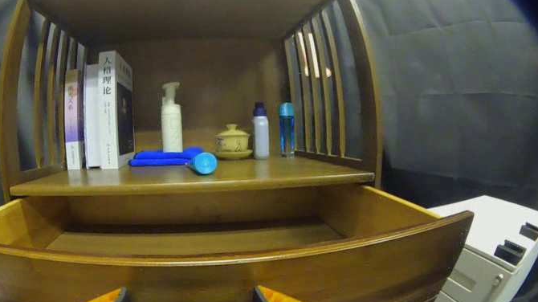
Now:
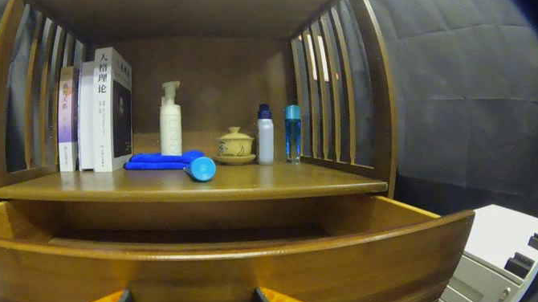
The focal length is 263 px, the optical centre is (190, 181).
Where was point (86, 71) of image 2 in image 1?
[90, 73]
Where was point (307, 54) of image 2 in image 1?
[300, 54]
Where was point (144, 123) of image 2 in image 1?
[146, 122]
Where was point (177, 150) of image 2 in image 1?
[178, 147]
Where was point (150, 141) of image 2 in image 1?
[152, 139]
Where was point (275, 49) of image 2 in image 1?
[268, 49]
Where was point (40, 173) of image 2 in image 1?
[49, 172]
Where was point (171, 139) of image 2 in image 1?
[172, 136]
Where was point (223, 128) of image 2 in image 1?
[221, 125]
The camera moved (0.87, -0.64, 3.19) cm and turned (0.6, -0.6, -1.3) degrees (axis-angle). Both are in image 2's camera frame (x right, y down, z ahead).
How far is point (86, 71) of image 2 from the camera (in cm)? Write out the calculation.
Same point in image 1: (90, 73)
Lens distortion: too large to triangulate
Depth by eye ≈ 43.4 cm
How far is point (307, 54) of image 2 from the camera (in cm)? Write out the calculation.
Same point in image 1: (300, 54)
Lens distortion: too large to triangulate
Depth by eye ≈ 47.1 cm
